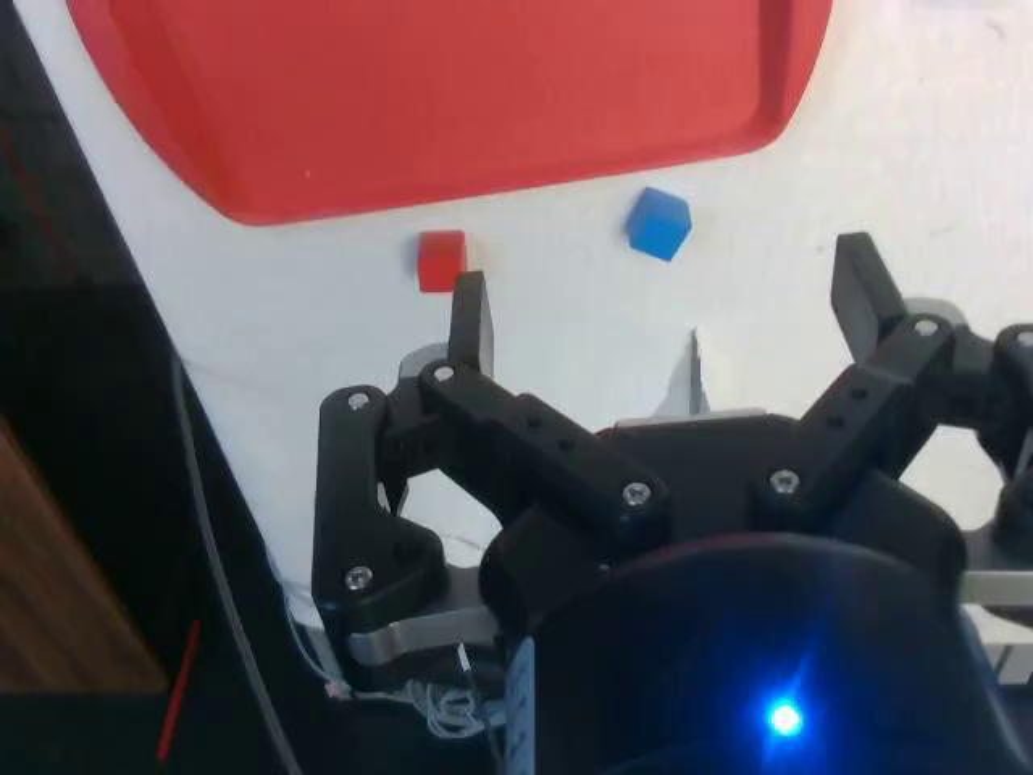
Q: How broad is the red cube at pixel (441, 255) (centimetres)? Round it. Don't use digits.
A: Three centimetres
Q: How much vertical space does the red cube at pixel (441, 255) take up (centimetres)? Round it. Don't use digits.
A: Three centimetres
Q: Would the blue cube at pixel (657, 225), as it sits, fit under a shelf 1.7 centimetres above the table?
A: No
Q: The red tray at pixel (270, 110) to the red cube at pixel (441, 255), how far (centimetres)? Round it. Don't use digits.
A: Thirteen centimetres
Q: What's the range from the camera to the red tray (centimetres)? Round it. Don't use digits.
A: Fifty-eight centimetres
